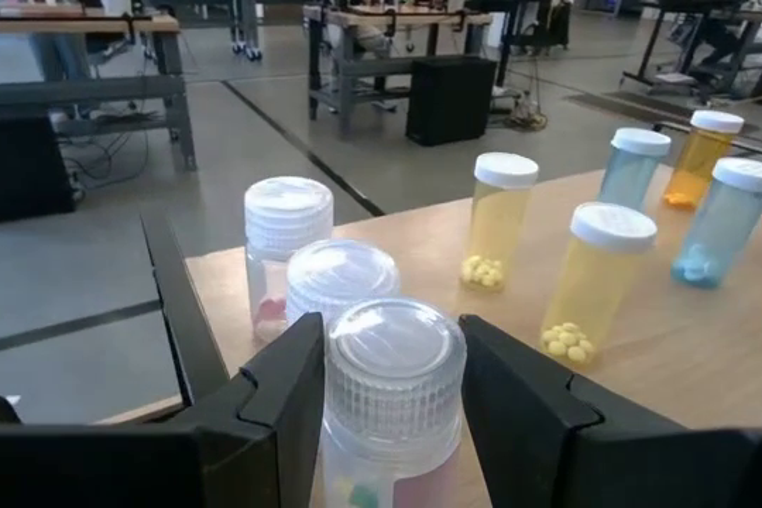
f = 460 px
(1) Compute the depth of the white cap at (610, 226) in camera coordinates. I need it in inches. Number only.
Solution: 6.1
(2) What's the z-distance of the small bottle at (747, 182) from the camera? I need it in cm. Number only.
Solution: 20.4
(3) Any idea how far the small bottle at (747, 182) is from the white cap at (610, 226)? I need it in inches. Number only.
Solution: 4.2
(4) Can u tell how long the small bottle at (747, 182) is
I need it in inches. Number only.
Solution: 2.5
